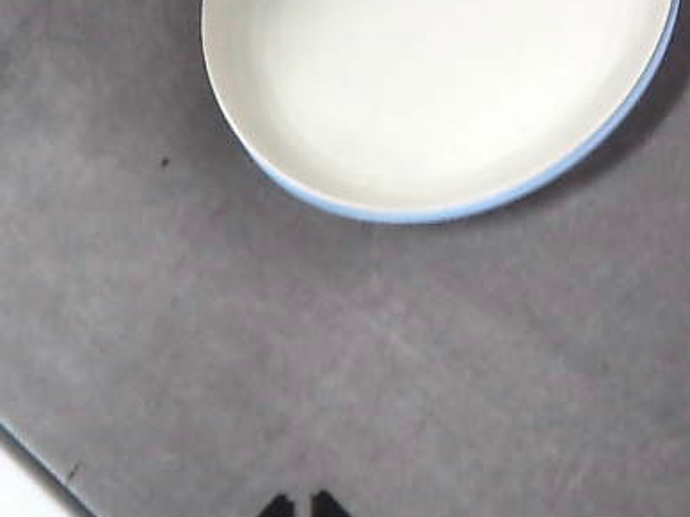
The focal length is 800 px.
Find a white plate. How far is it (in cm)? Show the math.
Location: (417, 63)
Edges: (207, 63), (658, 63)
Span in the image = 658 - 207 = 451 px
Actual span ≈ 19.6 cm
Distance from the camera = focal length * actual span / span in the image = 800 * 19.6 / 451 = 34.8 cm
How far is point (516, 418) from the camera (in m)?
0.316
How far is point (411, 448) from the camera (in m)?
0.327
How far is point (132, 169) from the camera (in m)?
0.412
